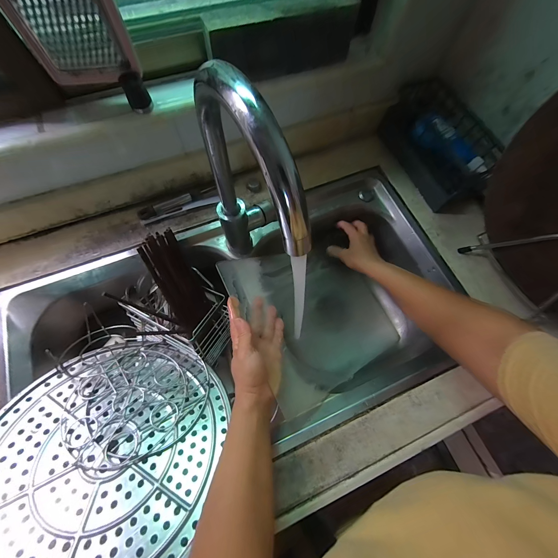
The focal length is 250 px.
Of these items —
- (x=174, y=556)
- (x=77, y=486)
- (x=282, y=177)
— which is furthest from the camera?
(x=77, y=486)

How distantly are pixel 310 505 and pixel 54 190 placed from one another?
1.987 feet

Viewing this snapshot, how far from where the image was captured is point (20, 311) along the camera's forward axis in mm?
415

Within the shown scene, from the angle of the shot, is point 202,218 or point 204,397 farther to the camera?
point 202,218

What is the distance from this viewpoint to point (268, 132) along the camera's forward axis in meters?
0.152

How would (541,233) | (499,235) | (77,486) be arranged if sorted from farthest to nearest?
1. (499,235)
2. (541,233)
3. (77,486)

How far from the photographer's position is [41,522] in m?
0.291

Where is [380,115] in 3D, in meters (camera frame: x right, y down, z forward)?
(0.213, -0.343, 0.531)

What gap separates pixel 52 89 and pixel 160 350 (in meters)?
0.417

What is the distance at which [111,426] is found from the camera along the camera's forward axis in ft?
1.205

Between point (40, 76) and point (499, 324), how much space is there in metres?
0.653

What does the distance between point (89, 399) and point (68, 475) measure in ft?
0.314

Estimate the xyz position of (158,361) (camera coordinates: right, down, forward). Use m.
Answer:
(-0.213, 0.146, 0.448)

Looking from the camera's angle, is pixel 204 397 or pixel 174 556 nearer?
pixel 174 556

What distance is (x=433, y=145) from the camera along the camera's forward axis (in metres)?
0.473

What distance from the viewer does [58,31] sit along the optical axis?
294 mm

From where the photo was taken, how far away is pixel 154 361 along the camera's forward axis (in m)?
0.446

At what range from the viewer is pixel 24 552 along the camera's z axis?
10.81 inches

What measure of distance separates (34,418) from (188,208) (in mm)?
398

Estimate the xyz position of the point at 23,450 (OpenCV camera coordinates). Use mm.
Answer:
(-340, 228, 337)

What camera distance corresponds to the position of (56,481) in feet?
1.047

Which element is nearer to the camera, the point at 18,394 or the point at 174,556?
the point at 174,556
